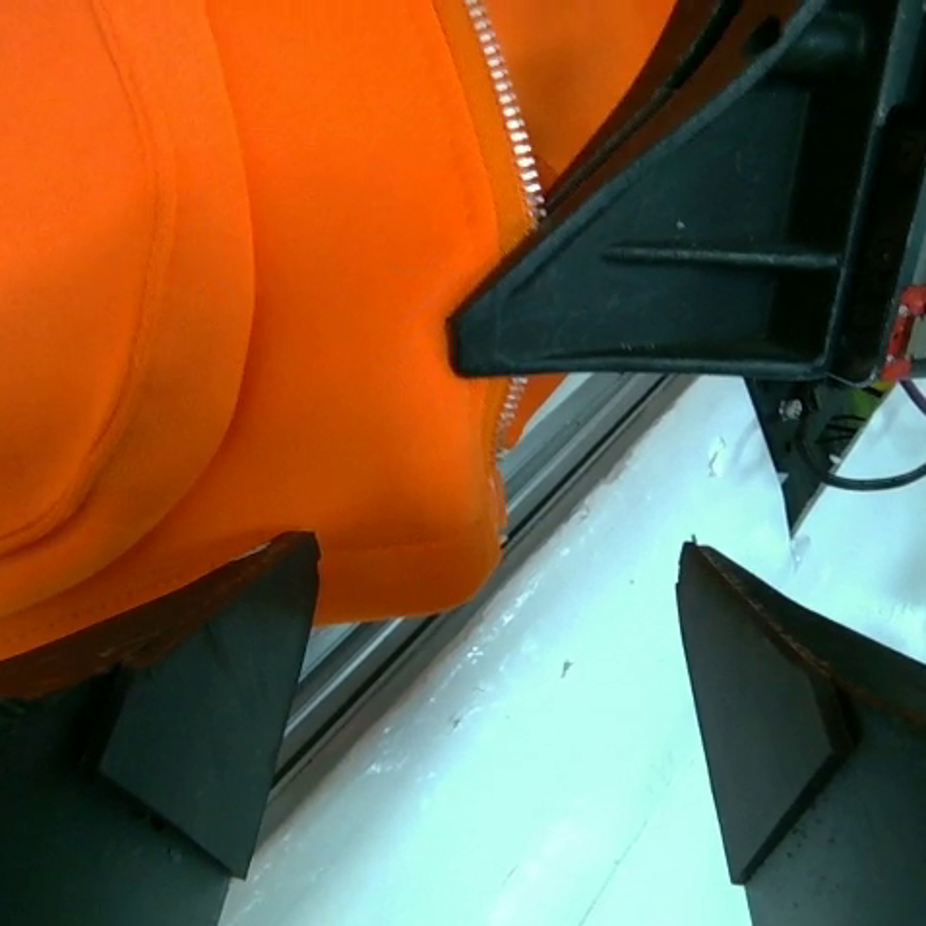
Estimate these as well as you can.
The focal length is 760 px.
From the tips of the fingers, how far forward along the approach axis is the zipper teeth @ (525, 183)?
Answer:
5.3 cm
